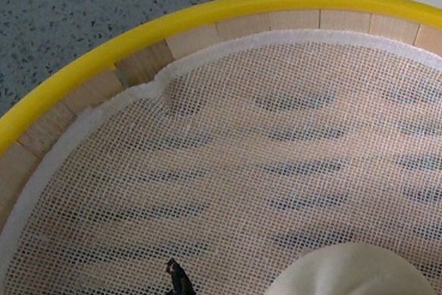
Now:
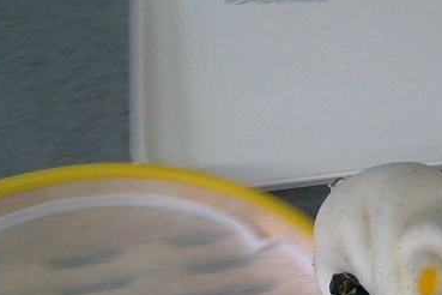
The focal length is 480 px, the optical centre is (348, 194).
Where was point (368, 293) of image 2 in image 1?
on the gripper
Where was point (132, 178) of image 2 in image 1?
[364, 11]
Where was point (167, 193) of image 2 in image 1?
[396, 35]
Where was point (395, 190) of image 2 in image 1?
moved
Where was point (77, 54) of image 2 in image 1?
out of view
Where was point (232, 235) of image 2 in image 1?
out of view
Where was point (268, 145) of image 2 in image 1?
out of view
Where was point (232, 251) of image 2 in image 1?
out of view
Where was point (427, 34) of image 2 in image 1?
out of view
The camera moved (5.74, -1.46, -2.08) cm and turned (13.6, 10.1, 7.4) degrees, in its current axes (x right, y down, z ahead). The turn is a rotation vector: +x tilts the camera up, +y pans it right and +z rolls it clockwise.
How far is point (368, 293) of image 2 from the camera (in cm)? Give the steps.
Same point in image 1: it moves with the camera, so can't triangulate
Depth: about 8.5 cm
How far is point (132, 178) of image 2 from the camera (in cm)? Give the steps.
Same point in image 1: (364, 11)
Lens distortion: small
Corrected for the turn = (364, 11) rotated by (-13.6, -10.1, -7.4) degrees = (265, 136)
Parallax in x = 265 - 132 = 133 px
Pixels from centre = 265 - 348 = -83 px
Depth = (focal length * move right - pixels from centre * move ahead) / parallax = (480 * 5.74 - (-83) * (-2.08)) / 133 = (2755.2 - 172.64) / 133 = 2582.56 / 133 = 19.4 cm
